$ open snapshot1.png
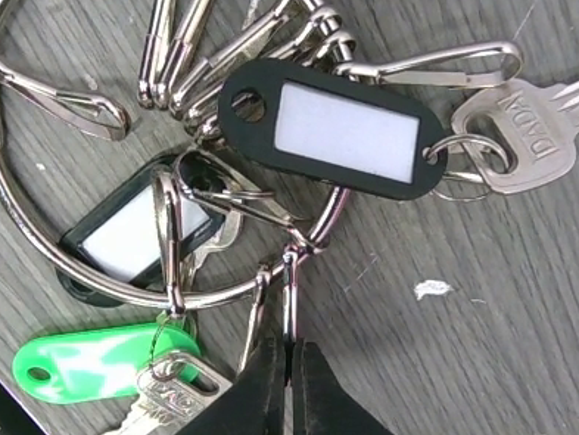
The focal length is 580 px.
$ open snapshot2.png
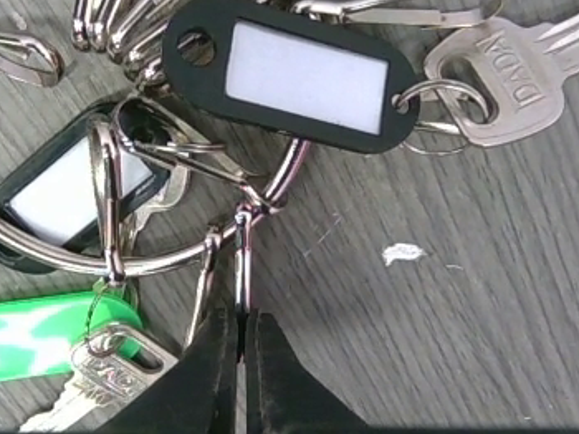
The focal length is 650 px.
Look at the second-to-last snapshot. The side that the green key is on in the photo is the left.
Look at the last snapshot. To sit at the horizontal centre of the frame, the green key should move right.
